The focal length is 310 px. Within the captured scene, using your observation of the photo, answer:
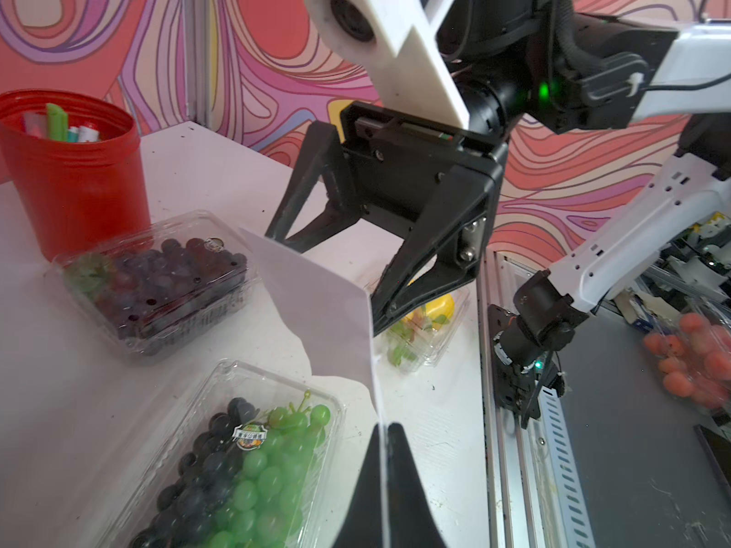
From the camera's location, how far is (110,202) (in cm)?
35.2

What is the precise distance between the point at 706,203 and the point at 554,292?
173 millimetres

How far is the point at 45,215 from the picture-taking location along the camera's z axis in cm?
33.9

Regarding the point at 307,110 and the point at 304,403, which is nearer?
the point at 304,403

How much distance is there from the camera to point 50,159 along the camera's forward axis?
299 millimetres

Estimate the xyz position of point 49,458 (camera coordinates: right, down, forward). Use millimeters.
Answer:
(-250, 137, 264)

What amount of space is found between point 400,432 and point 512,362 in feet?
1.478

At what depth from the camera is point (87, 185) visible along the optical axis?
0.327 m

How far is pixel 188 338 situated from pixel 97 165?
0.602 ft

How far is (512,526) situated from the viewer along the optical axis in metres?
0.325

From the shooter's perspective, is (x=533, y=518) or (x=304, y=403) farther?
(x=533, y=518)

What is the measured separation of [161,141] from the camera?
62.0cm

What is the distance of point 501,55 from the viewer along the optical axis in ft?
0.642

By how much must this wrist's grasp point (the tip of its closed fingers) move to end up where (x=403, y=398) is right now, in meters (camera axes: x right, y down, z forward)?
(0.043, 0.100, 0.295)

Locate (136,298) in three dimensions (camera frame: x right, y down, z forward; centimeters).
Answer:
(-21.4, 2.2, 30.6)

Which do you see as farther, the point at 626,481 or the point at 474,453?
the point at 626,481

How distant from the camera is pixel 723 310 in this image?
545mm

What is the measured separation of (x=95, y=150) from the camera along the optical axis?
31.0 centimetres

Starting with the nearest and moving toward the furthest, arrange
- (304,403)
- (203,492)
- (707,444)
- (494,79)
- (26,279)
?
(494,79)
(203,492)
(304,403)
(26,279)
(707,444)

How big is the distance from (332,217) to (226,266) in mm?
217

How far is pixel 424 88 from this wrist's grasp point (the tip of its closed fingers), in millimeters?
144

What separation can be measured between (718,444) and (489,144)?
72.7 centimetres

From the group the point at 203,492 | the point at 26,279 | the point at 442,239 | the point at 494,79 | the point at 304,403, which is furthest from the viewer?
the point at 26,279

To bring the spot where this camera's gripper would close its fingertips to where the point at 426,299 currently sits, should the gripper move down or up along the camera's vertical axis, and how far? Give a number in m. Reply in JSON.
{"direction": "up", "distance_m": 0.036}

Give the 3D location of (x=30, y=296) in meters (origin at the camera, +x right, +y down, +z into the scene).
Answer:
(-0.349, 0.021, 0.347)

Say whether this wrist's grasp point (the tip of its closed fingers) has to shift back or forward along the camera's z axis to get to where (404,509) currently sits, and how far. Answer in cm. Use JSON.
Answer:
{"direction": "back", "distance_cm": 3.2}

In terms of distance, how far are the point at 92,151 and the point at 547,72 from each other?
0.397 metres
